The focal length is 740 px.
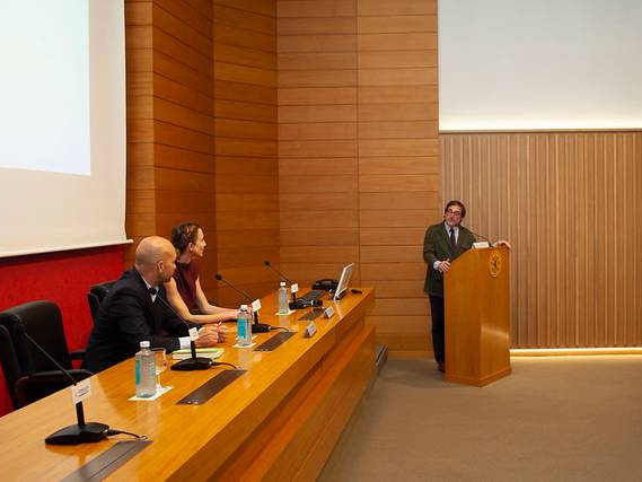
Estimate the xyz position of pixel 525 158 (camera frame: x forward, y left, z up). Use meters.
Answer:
(7.43, -2.04, 0.82)

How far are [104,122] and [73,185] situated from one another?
0.59m

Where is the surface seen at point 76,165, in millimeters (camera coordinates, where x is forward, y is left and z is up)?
(4689, 1547, 478)

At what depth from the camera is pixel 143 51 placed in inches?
214

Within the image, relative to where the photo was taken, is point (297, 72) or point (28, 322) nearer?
point (28, 322)

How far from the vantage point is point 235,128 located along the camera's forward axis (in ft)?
22.9

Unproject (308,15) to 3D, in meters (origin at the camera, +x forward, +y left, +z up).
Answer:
(7.50, 0.13, 2.28)

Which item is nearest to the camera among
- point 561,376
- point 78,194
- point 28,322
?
point 28,322

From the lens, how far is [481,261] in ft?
19.5

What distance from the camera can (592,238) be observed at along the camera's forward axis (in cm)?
748

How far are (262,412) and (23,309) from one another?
1.41 meters

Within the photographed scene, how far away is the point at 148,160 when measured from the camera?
548cm

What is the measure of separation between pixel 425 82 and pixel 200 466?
19.8 ft

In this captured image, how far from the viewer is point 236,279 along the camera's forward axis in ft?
22.7

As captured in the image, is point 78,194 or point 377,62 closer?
point 78,194

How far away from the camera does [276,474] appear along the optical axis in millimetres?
2860

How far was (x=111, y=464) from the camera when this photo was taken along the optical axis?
74.4 inches

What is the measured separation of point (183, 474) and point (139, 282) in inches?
69.5

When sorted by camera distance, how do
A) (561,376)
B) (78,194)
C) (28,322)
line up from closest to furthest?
(28,322) → (78,194) → (561,376)

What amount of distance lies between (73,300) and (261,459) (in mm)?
2462

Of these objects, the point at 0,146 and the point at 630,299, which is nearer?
the point at 0,146

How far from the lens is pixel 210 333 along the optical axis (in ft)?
11.7

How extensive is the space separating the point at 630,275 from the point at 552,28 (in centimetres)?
262
